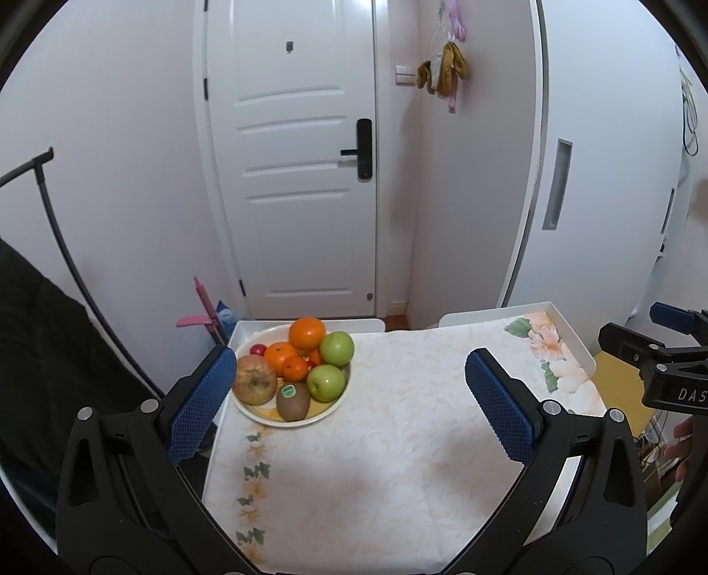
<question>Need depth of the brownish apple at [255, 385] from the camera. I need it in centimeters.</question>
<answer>Approximately 32.9 centimeters</answer>
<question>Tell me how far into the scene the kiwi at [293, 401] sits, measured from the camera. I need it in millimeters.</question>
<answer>Approximately 322 millimeters</answer>
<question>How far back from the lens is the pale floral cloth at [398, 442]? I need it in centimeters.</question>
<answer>Approximately 30.4 centimeters</answer>
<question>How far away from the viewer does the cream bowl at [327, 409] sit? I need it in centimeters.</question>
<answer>Approximately 33.4 centimeters</answer>
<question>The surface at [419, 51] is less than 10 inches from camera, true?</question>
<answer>No</answer>
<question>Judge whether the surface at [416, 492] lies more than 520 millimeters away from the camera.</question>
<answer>No</answer>
